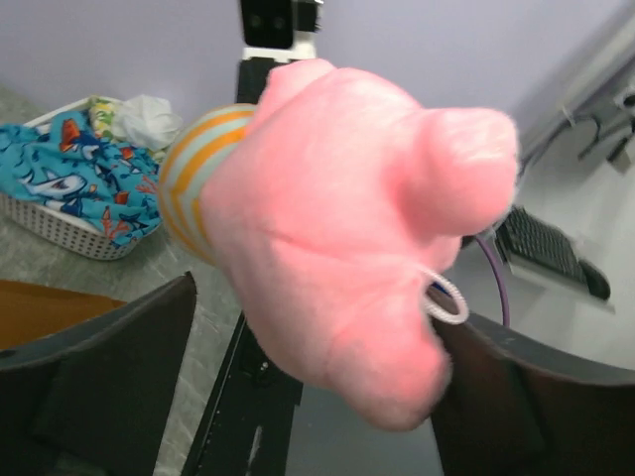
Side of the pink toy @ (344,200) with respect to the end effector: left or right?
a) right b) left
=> a
